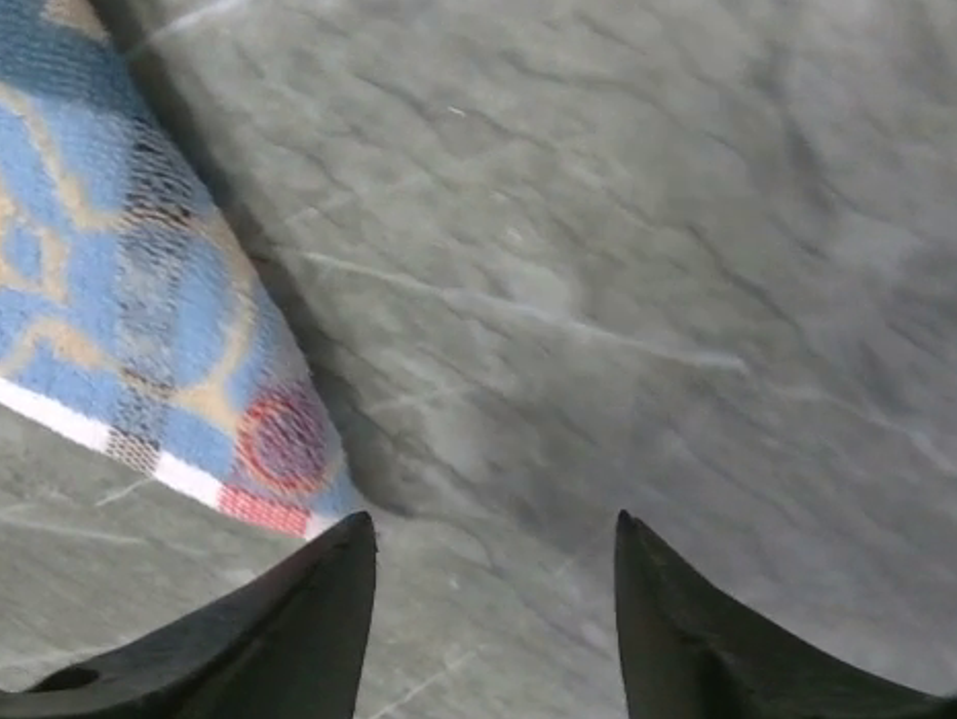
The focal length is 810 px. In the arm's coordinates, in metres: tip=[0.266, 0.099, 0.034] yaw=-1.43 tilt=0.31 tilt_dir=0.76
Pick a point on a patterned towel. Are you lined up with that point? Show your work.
Patterned towel: at (40, 249)
Where the gripper would land: (514, 462)
Error right in the image: about -0.082 m
Error up in the image: about 0.047 m
Image right, in the arm's axes = (cos(yaw), sin(yaw)) = (cos(-1.43), sin(-1.43)) = (0.140, -0.990)
Image up, in the arm's axes = (-sin(yaw), cos(yaw)) = (0.990, 0.140)
Move = error right * image right + error up * image up = -0.082 * (0.140, -0.990) + 0.047 * (0.990, 0.140) = (0.035, 0.088) m
Goal = tip + move = (0.266, 0.099) + (0.035, 0.088) = (0.301, 0.187) m
Distance to move = sqrt(0.035^2 + 0.088^2) = 0.095 m
Lined up (within 0.02 m)? 0.095 >= 0.02, so no
